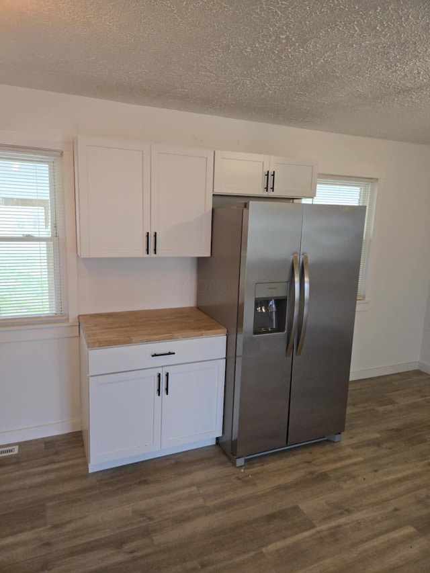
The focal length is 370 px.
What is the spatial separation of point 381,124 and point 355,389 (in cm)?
255

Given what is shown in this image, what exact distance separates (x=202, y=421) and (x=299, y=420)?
716mm

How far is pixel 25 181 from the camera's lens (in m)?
2.58

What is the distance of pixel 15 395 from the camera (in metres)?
2.75

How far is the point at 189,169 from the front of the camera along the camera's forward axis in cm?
266

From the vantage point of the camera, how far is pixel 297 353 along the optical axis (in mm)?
2623

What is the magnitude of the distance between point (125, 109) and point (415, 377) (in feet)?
13.2

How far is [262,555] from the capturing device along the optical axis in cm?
194

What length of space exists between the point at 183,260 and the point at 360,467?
6.63 ft

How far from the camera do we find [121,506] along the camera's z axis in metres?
2.22

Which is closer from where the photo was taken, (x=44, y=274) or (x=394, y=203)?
(x=44, y=274)

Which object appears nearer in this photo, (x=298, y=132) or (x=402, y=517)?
(x=402, y=517)

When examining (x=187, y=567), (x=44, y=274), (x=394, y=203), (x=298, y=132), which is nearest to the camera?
(x=187, y=567)

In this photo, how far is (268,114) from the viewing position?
115 inches

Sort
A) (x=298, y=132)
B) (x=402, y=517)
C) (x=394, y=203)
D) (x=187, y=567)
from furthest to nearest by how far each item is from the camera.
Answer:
1. (x=394, y=203)
2. (x=298, y=132)
3. (x=402, y=517)
4. (x=187, y=567)

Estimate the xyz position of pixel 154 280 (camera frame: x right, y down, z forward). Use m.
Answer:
(-0.49, -0.05, 3.01)

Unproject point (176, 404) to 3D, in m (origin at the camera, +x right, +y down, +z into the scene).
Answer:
(-0.27, 0.81, 2.58)

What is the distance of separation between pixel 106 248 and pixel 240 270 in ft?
3.00

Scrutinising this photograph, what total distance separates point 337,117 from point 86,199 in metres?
2.03

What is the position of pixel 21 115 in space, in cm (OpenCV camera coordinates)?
(-127, -112, 247)

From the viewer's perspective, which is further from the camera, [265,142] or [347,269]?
[265,142]

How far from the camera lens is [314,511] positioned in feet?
7.36

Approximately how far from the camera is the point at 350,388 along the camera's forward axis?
3.94m
